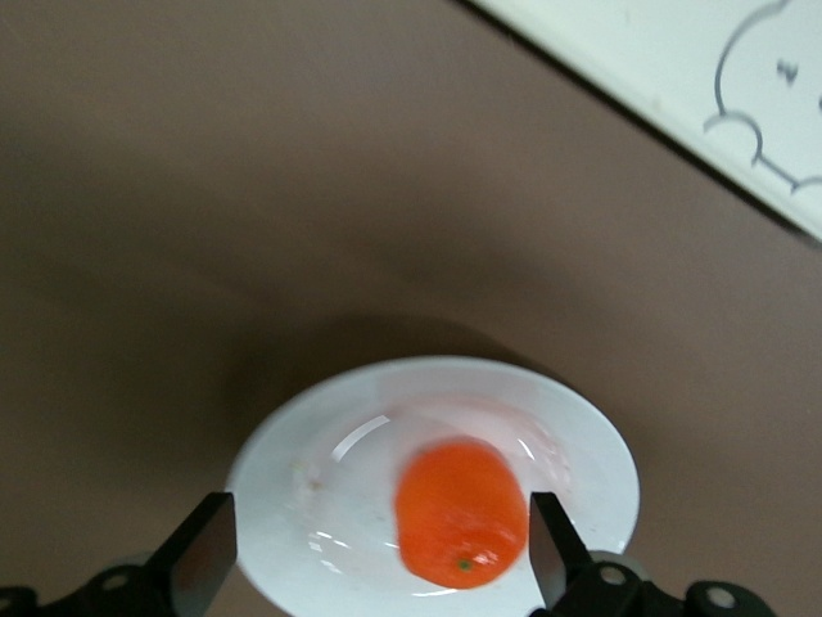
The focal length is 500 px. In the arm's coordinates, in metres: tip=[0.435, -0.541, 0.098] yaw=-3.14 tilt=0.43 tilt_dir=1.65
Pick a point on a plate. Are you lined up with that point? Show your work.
Plate: pixel (323, 489)
Where the gripper would land: (386, 368)
Gap right in the image: about -0.039 m
Gap up in the image: about -0.087 m
Image right, in the arm's axes = (cos(yaw), sin(yaw)) = (cos(-3.14), sin(-3.14)) = (-1.000, -0.002)
Image up, in the arm's axes = (-sin(yaw), cos(yaw)) = (0.002, -1.000)
Move = gap right * image right + gap up * image up = -0.039 * (-1.000, -0.002) + (-0.087) * (0.002, -1.000) = (0.039, 0.087) m
Goal = tip + move = (0.435, -0.541) + (0.039, 0.087) = (0.474, -0.454) m
Distance to move = sqrt(0.039^2 + 0.087^2) = 0.095 m
Lined up (within 0.02 m)? 0.095 >= 0.02, so no
